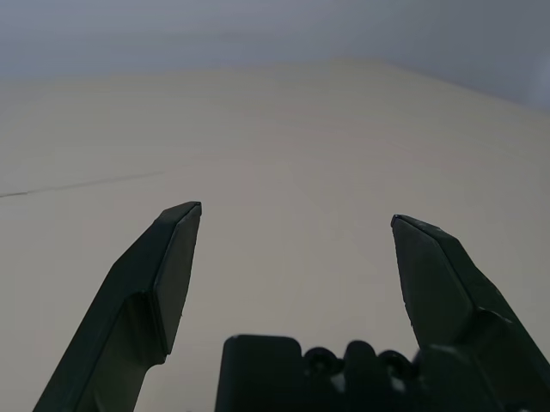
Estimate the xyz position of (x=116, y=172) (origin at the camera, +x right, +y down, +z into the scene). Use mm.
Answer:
(-203, -45, 438)

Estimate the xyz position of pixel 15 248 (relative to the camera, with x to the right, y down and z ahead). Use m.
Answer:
(-0.238, 0.039, 0.312)

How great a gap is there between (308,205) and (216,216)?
9.7 cm

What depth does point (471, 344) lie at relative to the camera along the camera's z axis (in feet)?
0.255

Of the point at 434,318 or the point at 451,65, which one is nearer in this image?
the point at 434,318

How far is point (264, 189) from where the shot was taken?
1.292 ft

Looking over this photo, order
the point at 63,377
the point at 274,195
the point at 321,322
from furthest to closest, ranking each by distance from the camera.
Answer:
1. the point at 274,195
2. the point at 321,322
3. the point at 63,377

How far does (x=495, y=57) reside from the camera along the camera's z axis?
0.886m

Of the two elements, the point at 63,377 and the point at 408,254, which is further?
the point at 408,254

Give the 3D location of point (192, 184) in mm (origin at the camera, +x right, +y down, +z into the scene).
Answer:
(-96, -26, 406)

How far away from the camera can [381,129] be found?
54.3 centimetres

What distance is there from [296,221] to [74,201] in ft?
0.824

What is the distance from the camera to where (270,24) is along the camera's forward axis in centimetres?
81.2

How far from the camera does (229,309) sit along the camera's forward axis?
248mm

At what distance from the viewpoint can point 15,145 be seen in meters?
0.517

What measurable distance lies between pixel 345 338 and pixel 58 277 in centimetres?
23.3

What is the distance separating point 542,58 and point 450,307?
1.075m

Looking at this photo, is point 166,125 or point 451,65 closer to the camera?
point 166,125

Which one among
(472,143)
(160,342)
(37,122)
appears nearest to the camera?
(160,342)

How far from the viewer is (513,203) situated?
1.182 ft

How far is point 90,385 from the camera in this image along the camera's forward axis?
0.061 m

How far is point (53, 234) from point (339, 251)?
0.900 ft

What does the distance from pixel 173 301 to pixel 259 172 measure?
0.343 m
